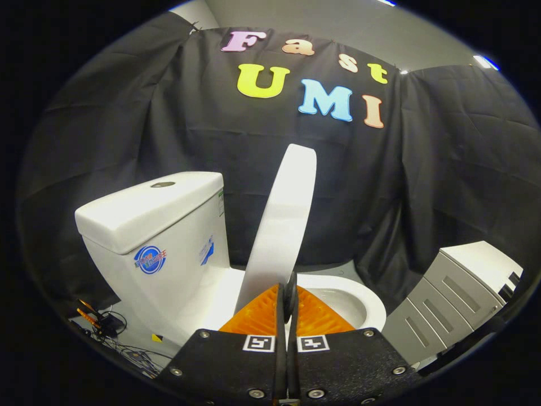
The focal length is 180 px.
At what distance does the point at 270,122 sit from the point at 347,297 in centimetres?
100.9

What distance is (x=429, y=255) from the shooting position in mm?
745

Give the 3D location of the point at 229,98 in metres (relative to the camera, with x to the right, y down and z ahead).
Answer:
(-0.260, -0.702, 0.903)

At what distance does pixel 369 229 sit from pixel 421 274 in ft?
1.783

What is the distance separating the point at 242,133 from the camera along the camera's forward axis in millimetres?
954

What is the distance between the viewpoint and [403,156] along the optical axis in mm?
958

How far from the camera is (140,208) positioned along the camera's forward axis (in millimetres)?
164

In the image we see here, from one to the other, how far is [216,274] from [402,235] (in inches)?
45.22

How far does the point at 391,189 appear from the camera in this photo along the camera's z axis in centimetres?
105.2

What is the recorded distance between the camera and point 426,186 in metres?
0.808

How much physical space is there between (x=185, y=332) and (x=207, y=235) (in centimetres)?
21.3

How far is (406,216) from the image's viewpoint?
0.933 metres

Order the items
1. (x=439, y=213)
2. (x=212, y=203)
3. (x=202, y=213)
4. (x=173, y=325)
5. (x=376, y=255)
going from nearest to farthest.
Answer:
(x=173, y=325) → (x=202, y=213) → (x=212, y=203) → (x=439, y=213) → (x=376, y=255)

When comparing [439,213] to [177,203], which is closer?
[177,203]

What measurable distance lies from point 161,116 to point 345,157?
1.166 metres

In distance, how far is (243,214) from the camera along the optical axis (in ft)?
3.442

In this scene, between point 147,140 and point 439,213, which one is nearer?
point 439,213

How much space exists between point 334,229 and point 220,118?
1.038 meters

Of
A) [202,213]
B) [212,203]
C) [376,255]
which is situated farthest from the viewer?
[376,255]

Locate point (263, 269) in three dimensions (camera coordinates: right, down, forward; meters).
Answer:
(-0.006, 0.058, 0.133)

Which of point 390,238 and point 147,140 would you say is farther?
point 390,238

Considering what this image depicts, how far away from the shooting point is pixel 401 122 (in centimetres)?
97.1

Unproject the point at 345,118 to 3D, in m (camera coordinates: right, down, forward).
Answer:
(0.456, -0.623, 0.992)
